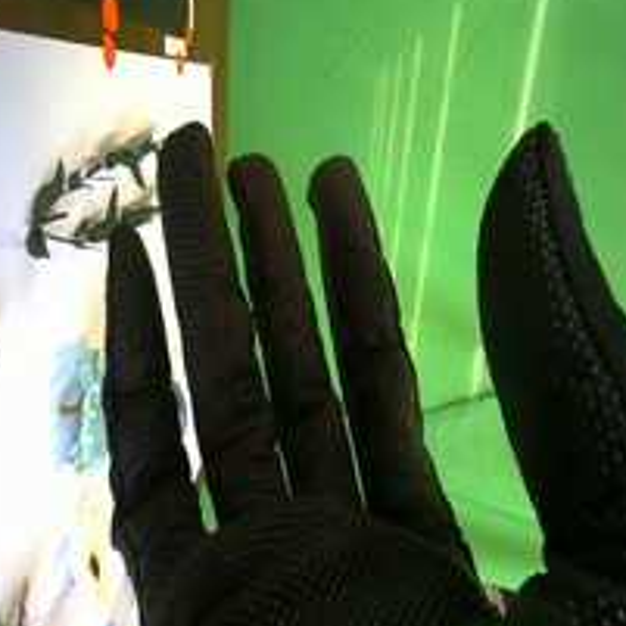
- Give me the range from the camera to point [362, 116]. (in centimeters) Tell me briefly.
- 63.2 cm from the camera.
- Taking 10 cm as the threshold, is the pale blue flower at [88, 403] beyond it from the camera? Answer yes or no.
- Yes.
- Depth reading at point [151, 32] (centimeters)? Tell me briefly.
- Maybe 31.0 cm.
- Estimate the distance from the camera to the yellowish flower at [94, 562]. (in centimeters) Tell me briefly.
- Close to 27.7 cm.
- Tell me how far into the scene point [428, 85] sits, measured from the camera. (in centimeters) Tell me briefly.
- About 61.1 cm from the camera.
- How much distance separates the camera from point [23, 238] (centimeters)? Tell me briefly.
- Estimated at 19.0 cm.
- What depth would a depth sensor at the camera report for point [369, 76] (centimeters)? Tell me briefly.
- 61.8 cm, roughly.
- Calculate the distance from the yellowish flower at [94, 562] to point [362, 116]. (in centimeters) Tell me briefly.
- Best guess: 54.1 cm.
